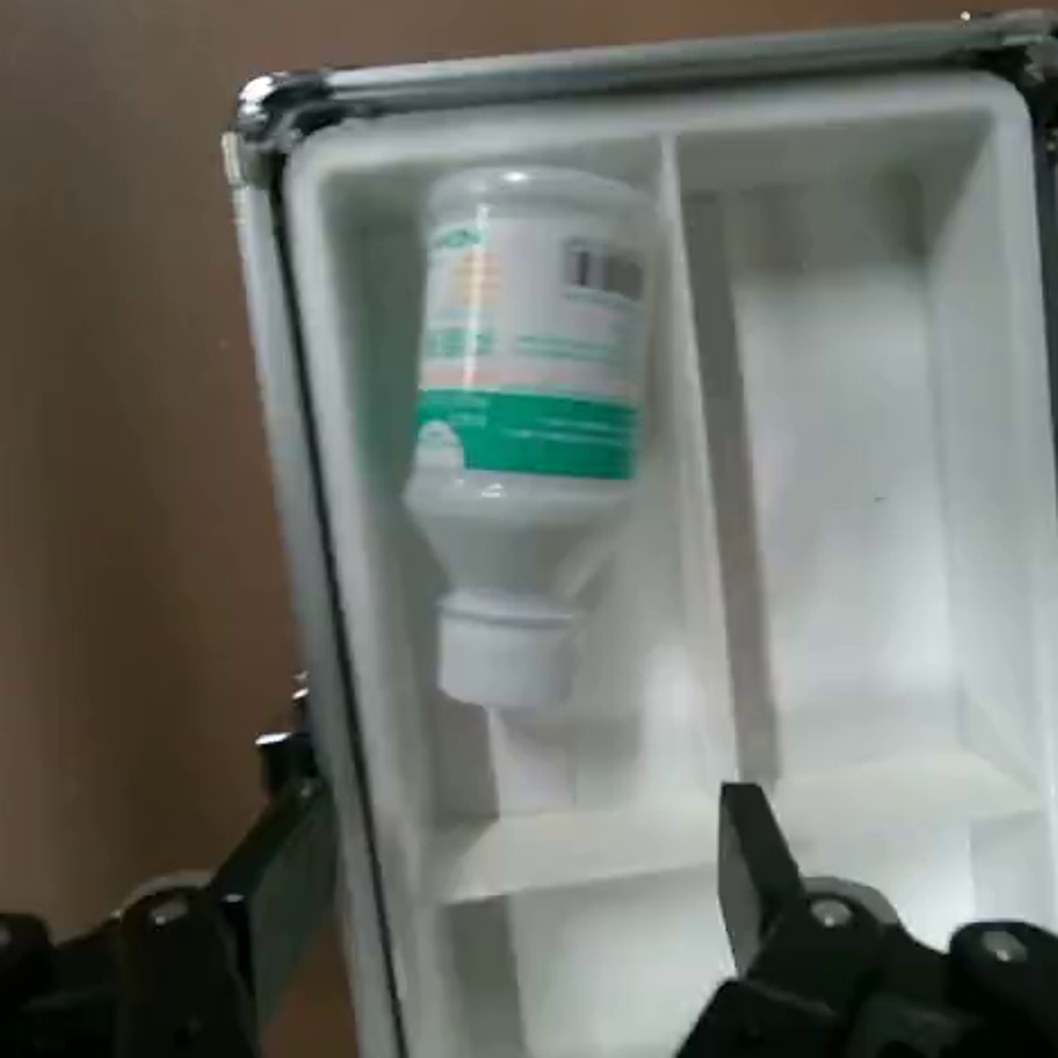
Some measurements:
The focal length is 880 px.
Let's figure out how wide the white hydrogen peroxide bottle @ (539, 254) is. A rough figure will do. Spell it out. forty millimetres
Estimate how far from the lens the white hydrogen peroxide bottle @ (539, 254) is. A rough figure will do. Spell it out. one hundred fifty-six millimetres
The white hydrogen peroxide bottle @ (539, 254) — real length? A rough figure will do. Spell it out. ninety-nine millimetres
